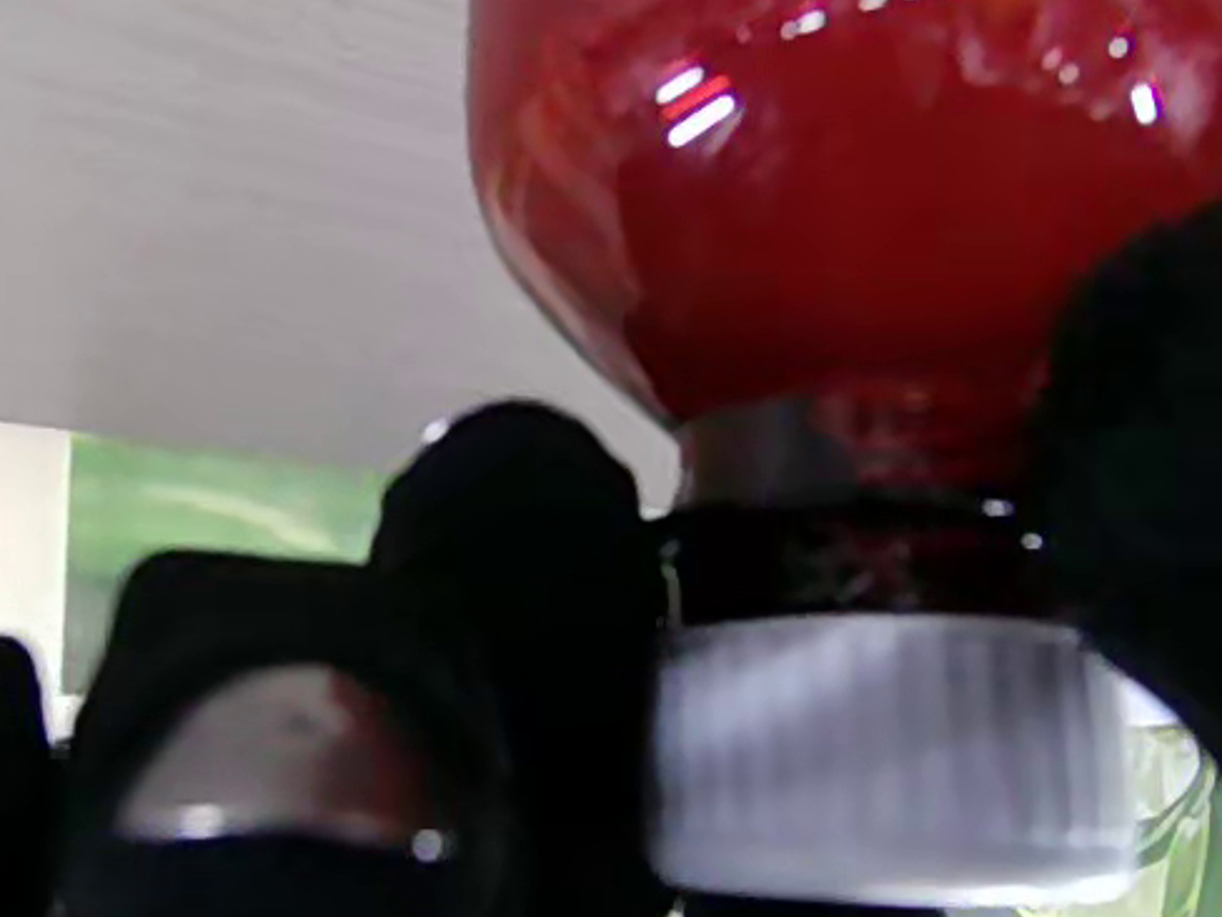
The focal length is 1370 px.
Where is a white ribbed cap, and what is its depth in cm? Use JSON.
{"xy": [882, 745], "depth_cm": 8.0}
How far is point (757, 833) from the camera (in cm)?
8.3
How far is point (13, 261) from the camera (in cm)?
29.9
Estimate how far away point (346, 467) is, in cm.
43.7
